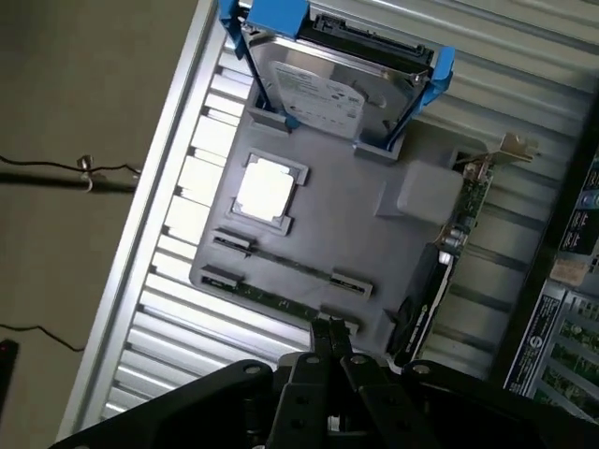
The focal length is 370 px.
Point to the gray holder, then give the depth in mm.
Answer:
(347, 224), 329 mm

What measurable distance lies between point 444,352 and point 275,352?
155mm

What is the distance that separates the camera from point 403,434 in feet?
0.238

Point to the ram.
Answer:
(270, 298)

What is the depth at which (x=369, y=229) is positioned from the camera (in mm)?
328

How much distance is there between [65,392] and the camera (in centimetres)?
125.5

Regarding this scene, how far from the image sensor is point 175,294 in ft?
1.154

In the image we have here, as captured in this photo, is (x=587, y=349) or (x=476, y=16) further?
(x=476, y=16)

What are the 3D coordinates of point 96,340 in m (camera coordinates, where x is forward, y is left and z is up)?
(0.356, 0.197, -0.110)

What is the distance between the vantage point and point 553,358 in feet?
0.971

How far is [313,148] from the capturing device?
1.082 feet

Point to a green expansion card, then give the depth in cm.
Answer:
[469,200], 26.6 cm

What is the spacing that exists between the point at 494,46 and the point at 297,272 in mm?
266

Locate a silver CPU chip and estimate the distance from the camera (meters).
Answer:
(267, 187), 0.320 meters

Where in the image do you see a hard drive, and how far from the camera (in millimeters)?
[324, 85], 220 millimeters

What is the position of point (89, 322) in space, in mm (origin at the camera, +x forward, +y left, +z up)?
(1238, 710, -317)

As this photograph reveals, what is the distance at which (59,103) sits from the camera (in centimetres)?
123.3

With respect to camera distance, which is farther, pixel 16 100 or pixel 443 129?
pixel 16 100

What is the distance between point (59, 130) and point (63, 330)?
683 millimetres

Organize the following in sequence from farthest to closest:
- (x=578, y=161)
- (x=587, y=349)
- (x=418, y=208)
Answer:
(x=578, y=161) > (x=587, y=349) > (x=418, y=208)

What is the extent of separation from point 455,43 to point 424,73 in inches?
7.47

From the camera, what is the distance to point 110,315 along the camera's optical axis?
1.168 feet
